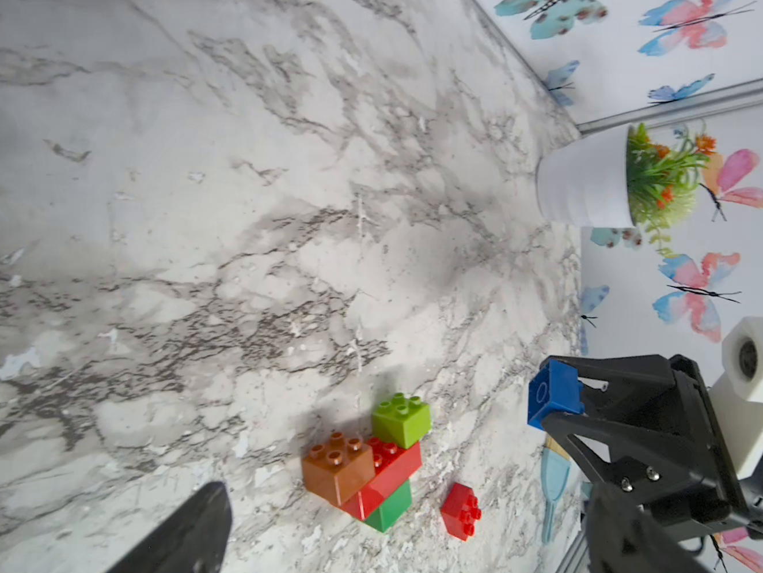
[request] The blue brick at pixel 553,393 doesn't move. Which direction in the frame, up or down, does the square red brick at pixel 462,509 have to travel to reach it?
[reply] up
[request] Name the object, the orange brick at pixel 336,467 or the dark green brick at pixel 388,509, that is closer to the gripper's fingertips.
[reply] orange brick
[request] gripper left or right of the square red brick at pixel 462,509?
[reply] left
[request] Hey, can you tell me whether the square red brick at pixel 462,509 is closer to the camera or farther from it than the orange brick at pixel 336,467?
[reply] farther
